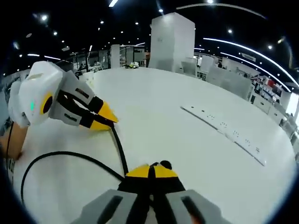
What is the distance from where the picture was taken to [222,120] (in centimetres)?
23.1

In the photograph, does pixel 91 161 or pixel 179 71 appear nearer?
pixel 91 161

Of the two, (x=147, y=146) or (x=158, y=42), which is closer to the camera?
(x=147, y=146)

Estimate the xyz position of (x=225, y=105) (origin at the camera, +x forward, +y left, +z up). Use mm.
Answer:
(330, -319, 59)

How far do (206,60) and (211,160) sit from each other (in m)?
2.345

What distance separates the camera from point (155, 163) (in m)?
0.131

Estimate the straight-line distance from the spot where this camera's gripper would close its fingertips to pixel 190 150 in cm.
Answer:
6.2

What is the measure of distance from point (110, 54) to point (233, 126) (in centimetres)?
819.8

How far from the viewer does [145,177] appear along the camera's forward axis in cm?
7.6

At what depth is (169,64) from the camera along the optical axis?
8.029ft

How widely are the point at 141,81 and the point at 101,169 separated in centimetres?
50.2

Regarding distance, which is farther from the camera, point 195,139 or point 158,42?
point 158,42

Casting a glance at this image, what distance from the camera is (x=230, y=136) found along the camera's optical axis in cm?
17.5

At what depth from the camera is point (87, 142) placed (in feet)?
0.515

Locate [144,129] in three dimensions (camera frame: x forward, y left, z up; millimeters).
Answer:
(196, 12, -21)

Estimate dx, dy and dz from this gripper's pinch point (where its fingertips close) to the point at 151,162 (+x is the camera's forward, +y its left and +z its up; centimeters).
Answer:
(0.7, 1.1, -0.9)

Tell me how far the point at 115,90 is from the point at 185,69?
90.34 inches

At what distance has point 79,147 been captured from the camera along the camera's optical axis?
0.144m

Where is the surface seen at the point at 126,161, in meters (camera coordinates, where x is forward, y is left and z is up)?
(0.134, 0.036, -0.064)

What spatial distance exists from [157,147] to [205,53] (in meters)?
6.807

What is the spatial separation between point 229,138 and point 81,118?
30.9 centimetres

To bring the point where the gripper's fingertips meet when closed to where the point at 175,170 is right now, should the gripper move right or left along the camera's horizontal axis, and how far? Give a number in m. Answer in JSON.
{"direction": "right", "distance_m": 0.023}

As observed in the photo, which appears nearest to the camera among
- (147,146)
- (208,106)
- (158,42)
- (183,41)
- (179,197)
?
(179,197)

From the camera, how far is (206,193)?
0.087 m

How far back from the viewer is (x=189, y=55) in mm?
2504

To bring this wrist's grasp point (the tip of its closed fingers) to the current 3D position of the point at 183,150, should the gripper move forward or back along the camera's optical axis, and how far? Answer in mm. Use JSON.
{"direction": "forward", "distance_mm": 25}

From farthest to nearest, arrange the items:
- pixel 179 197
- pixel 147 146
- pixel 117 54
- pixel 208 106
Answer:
pixel 117 54, pixel 208 106, pixel 147 146, pixel 179 197
